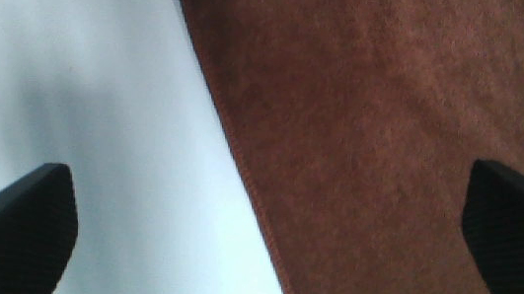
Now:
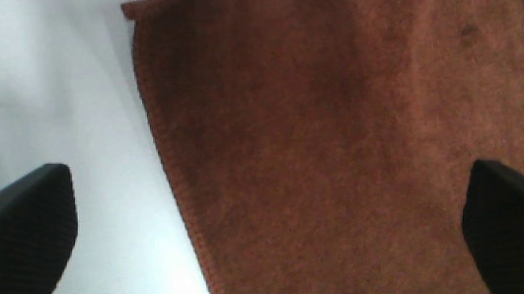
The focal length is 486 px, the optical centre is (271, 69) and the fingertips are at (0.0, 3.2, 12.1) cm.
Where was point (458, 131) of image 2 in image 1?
[442, 39]
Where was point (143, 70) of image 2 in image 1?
out of view
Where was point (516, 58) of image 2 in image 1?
out of view
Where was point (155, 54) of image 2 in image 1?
out of view
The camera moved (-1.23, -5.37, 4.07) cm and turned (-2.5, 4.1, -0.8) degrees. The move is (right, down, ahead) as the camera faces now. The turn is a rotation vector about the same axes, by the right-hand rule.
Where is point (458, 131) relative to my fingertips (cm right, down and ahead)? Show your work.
In image 1: (442, 39)
Lens distortion: small
Without the rotation = (442, 39) rotated by (2.5, -4.1, 0.8) degrees = (405, 21)
Disparity in y = 21 − 131 = -110 px
Pixels from centre = 21 − 69 = -48 px
Depth = (focal length × move down − pixels from centre × move ahead) ÷ disparity = (486 × (-5.37) − (-48) × 4.07) ÷ (-110) = (-2609.82 − (-195.36)) ÷ (-110) = -2414.46 ÷ (-110) = 21.9 cm
Right of the camera = (x − centre x) × depth ÷ focal length = (458 − 271) × 21.9 ÷ 486 = 8.4 cm
Down from the camera = (y − centre y) × depth ÷ focal length = (131 − 69) × 21.9 ÷ 486 = 2.8 cm
Offset = (right, down, depth) − fingertips = (8.4, 2.8, 21.9) − (0.0, 3.2, 12.1) = (8.4, -0.4, 9.8) cm
Would the fingertips close on that exact spot? no
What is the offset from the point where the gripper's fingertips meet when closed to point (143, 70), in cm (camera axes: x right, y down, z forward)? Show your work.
In image 1: out of view, so can't triangulate
Depth ≈ 16.6 cm
Right of the camera = (x − centre x) × depth ÷ focal length = (143 − 271) × 16.6 ÷ 486 = -4.4 cm
Down from the camera = (y − centre y) × depth ÷ focal length = (70 − 69) × 16.6 ÷ 486 = 0.0 cm
Offset = (right, down, depth) − fingertips = (-4.4, 0.0, 16.6) − (0.0, 3.2, 12.1) = (-4.4, -3.2, 4.5) cm
Would the fingertips close on that exact spot? no
